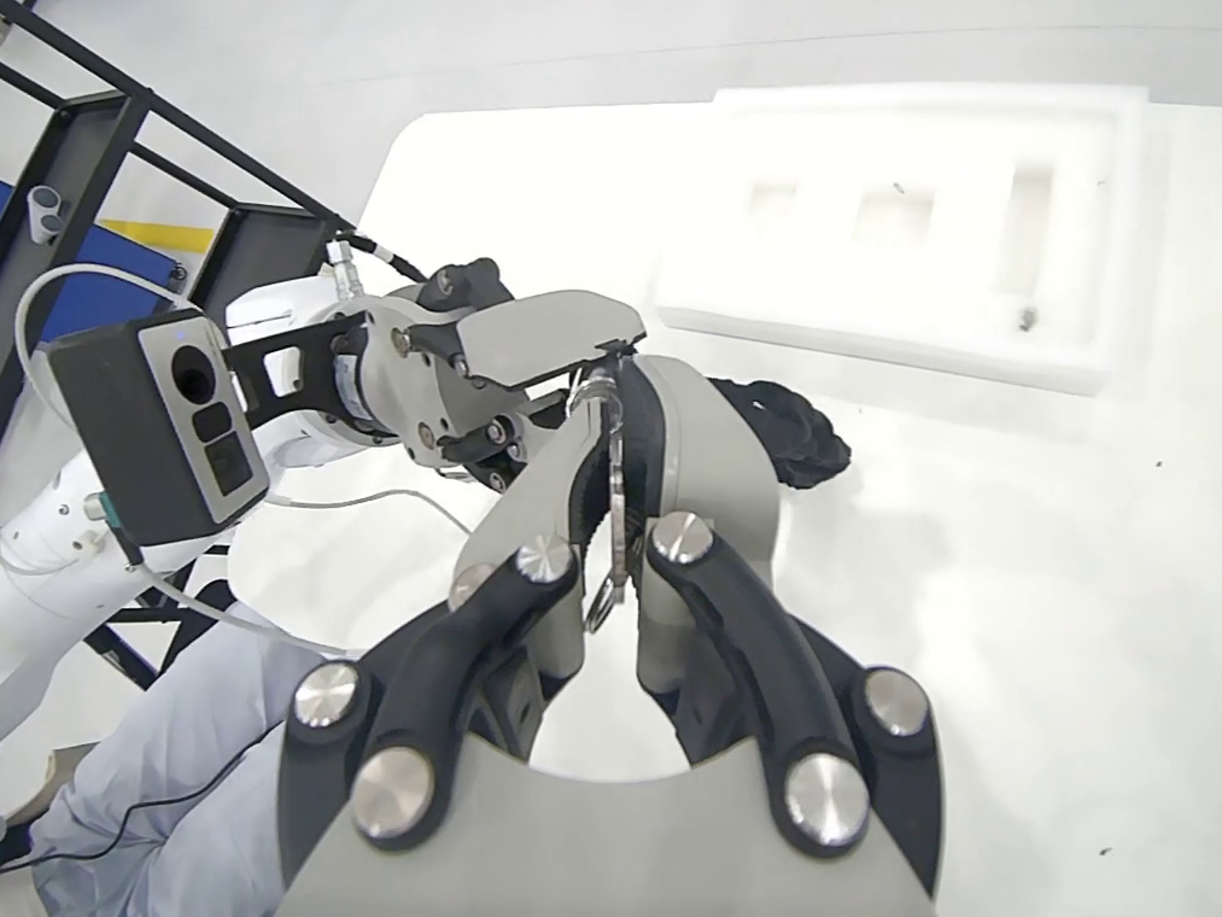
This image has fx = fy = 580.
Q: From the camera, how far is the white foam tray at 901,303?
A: 39.1 cm
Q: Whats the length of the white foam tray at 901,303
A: 30.0 cm
